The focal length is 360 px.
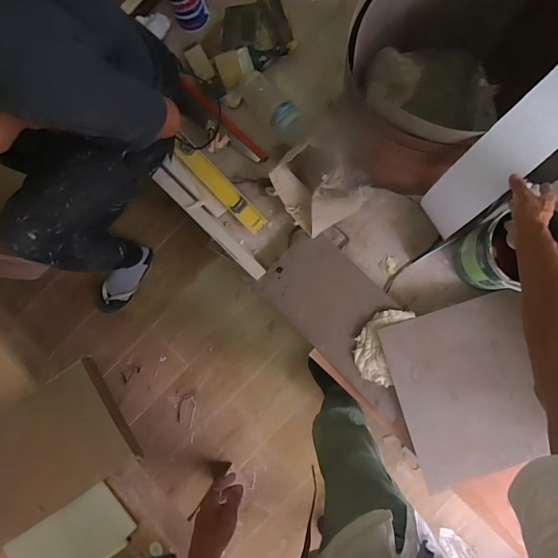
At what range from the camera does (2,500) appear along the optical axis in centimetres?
85.3

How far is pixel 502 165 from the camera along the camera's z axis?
24.01 inches

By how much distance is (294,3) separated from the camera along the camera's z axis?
1.08 m

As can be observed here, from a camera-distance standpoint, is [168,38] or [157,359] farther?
[157,359]

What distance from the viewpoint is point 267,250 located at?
1.01m

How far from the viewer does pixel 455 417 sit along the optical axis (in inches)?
31.89

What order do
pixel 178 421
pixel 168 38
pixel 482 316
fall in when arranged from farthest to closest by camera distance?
pixel 178 421
pixel 168 38
pixel 482 316

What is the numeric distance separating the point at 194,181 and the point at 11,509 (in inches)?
35.39

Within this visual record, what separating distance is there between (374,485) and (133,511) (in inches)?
22.62

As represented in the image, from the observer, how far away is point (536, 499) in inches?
8.74

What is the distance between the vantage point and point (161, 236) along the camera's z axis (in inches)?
55.58

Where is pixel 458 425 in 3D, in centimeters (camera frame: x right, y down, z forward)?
(42.9, 35.1, 80.6)

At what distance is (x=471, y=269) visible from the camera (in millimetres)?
840

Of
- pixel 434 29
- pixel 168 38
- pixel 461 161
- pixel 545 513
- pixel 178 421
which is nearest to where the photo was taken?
pixel 545 513

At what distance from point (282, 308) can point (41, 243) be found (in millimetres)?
638

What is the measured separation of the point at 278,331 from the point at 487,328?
0.73m

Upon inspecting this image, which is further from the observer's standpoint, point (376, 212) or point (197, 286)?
point (197, 286)

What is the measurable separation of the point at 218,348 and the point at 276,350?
0.23 m

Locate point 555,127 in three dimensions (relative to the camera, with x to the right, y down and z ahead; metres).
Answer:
(0.461, -0.252, 0.574)

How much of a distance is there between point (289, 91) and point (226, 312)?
30.80 inches

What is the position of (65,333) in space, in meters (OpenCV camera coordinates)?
(-0.836, 0.223, 1.488)

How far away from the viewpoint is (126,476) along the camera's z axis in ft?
2.76

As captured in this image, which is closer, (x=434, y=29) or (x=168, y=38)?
(x=434, y=29)
